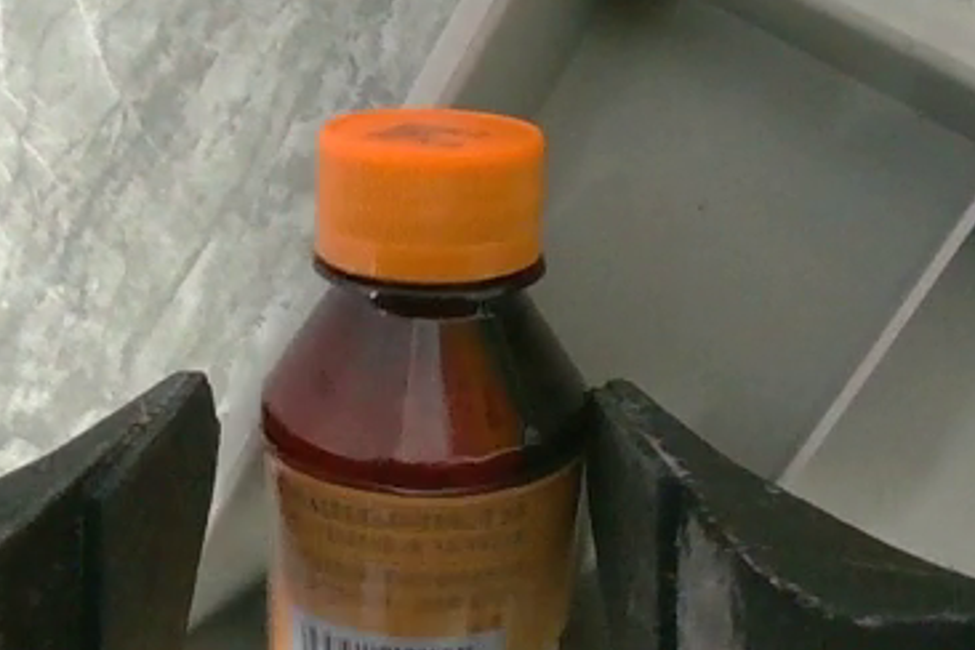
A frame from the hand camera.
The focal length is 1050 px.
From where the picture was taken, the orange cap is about 121 mm away.
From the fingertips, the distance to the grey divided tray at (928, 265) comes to 77 mm.
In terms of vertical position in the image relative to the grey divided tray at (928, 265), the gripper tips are further down.
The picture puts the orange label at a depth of 128 mm.
